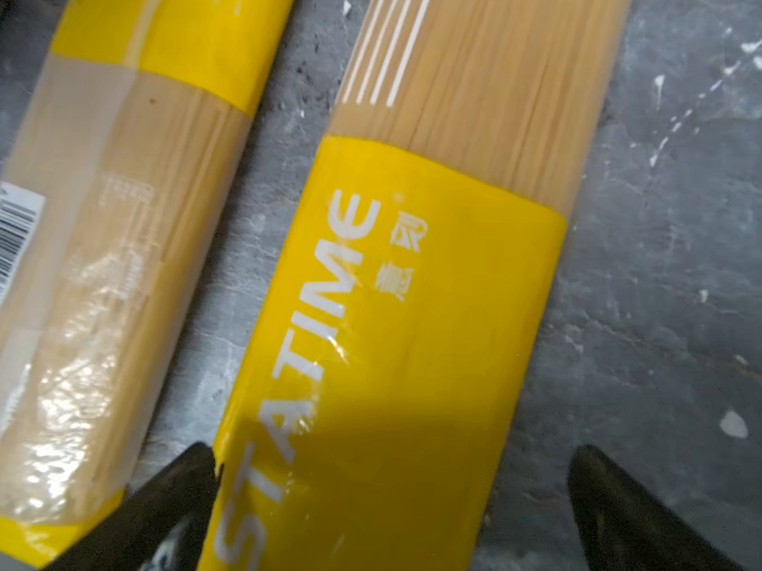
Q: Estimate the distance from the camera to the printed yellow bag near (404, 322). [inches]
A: ~3.8 in
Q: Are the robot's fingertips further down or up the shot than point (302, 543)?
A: up
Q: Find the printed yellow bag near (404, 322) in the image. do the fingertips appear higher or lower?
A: lower
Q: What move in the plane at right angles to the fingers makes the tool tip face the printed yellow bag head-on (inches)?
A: right: 0.1 in; up: 1.1 in
